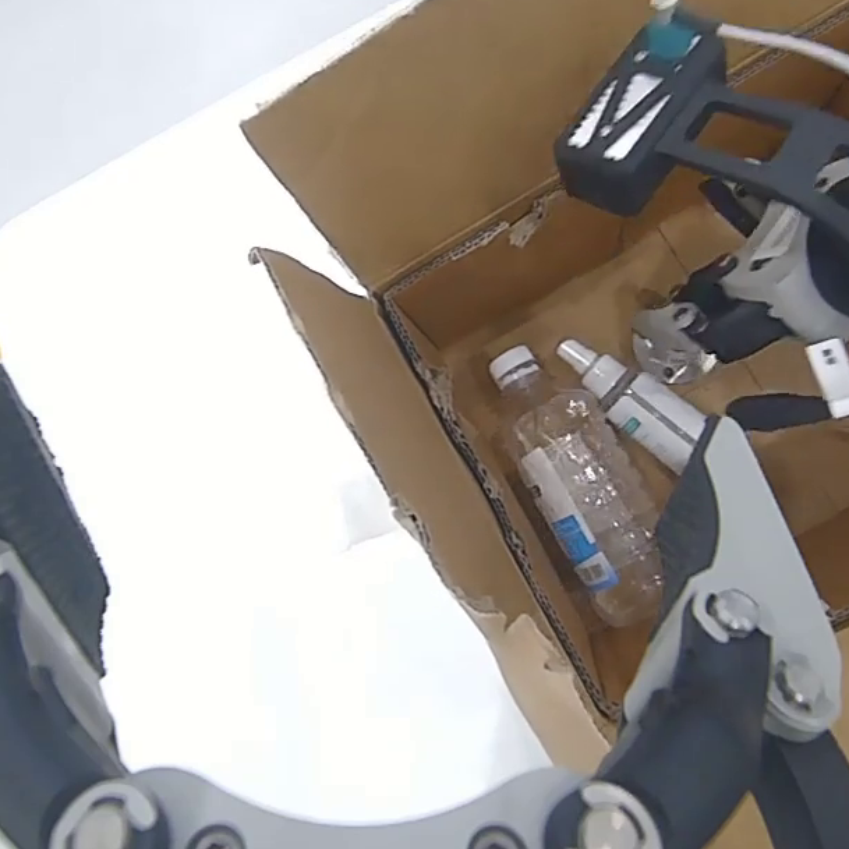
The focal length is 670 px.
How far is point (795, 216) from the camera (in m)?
0.273
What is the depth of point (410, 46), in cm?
25.3
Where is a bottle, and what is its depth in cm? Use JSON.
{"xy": [589, 492], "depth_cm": 40.7}
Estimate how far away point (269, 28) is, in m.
1.290
